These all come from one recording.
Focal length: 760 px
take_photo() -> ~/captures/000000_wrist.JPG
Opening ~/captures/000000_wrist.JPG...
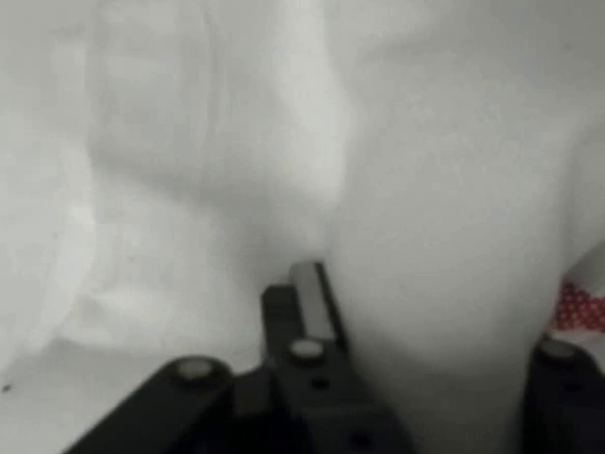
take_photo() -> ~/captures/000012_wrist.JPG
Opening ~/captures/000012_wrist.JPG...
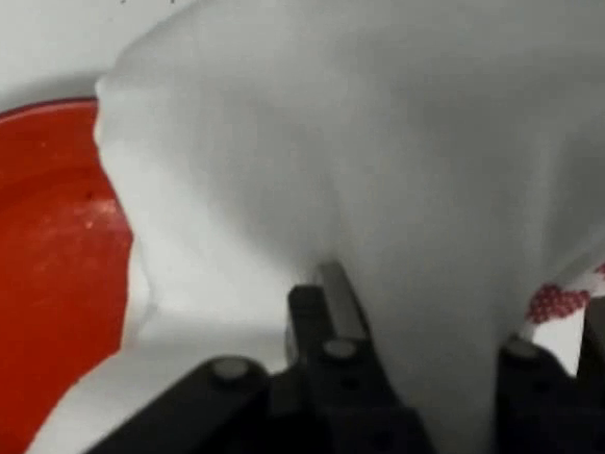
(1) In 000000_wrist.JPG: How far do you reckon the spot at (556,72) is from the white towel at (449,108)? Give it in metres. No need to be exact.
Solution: 0.02
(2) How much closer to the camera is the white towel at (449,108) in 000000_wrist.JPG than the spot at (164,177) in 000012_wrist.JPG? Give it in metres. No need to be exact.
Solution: 0.03
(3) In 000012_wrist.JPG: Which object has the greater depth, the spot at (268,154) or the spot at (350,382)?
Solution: spot at (268,154)
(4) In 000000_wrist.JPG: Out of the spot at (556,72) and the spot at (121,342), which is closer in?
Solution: spot at (556,72)
